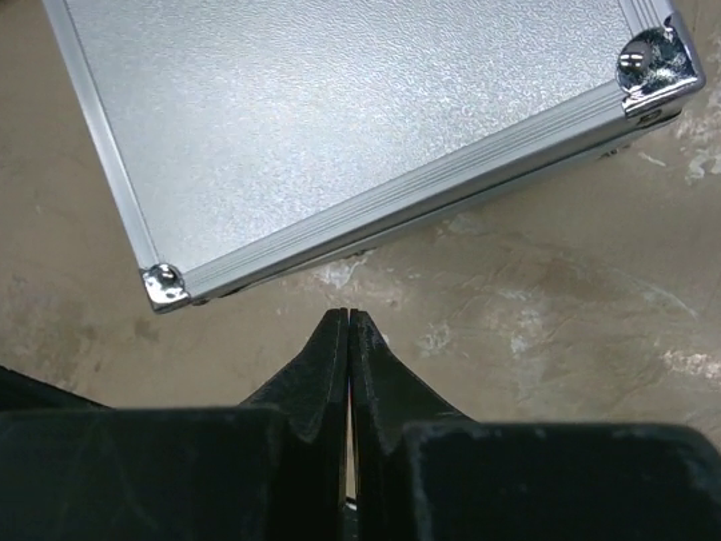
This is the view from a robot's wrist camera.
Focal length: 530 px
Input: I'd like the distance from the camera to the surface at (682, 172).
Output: 0.242m
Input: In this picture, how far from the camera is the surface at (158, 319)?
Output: 0.374m
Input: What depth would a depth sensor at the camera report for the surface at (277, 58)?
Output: 0.137m
